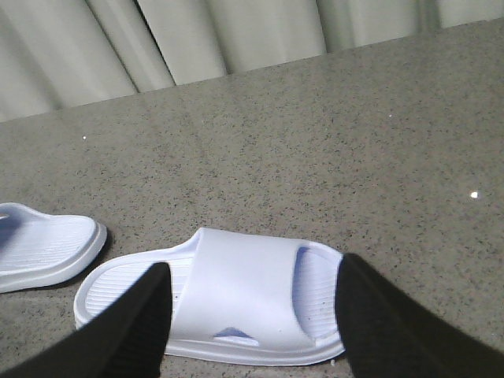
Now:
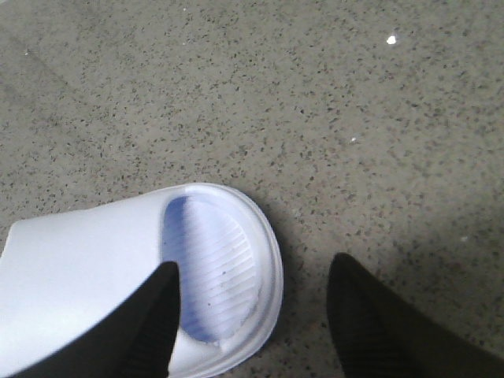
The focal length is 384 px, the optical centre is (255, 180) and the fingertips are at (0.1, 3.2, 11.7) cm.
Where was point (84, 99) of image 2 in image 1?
[240, 166]
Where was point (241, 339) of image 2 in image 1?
[329, 343]
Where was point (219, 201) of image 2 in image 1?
[331, 257]
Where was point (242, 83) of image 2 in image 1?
[358, 189]
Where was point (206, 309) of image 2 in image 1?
[307, 321]
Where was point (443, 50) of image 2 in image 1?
out of view
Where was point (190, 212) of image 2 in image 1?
[308, 259]
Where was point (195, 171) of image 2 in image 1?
[311, 236]
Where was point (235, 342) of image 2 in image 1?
[325, 343]
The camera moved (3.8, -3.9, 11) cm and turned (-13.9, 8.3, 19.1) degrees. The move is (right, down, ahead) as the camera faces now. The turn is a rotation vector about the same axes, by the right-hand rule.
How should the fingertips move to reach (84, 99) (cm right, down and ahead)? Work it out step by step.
Match in image 1: (240, 166)
Lens distortion: small
With the camera's turn undone = (240, 166) rotated by (13.9, -8.3, -19.1) degrees = (163, 86)
Parallax in x = 163 - 84 = 79 px
Pixels from centre = 163 - 255 = -92 px
Depth = (focal length · move right - pixels from centre · move ahead) / parallax = (384 · 3.8 - (-92) · 11) / 79 = (1459.2 - (-1012)) / 79 = 2471.2 / 79 = 31.3 cm
Right of the camera ≈ -13.7 cm
Down from the camera ≈ -6.5 cm
Offset = (right, down, depth) - fingertips = (-13.7, -6.5, 31.3) - (0.1, 3.2, 11.7) = (-13.8, -9.7, 19.6) cm
Is that point where the fingertips would close? no
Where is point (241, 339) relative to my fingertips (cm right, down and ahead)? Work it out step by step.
Match in image 1: (329, 343)
Lens distortion: small
With the camera's turn undone = (329, 343) rotated by (13.9, -8.3, -19.1) degrees = (301, 220)
Parallax in y = 220 - 339 = -119 px
Pixels from centre = 220 - 180 = 40 px
Depth = (focal length · move down - pixels from centre · move ahead) / parallax = (384 · (-3.9) - 40 · 11) / (-119) = (-1497.6 - 440) / (-119) = -1937.6 / (-119) = 16.3 cm
Right of the camera = (x - centre x) · depth / focal length = (241 - 255) · 16.3 / 384 = -0.6 cm
Down from the camera = (y - centre y) · depth / focal length = (339 - 180) · 16.3 / 384 = 6.7 cm
Offset = (right, down, depth) - fingertips = (-0.6, 6.7, 16.3) - (0.1, 3.2, 11.7) = (-0.7, 3.5, 4.6) cm
Is that point where the fingertips would close? no
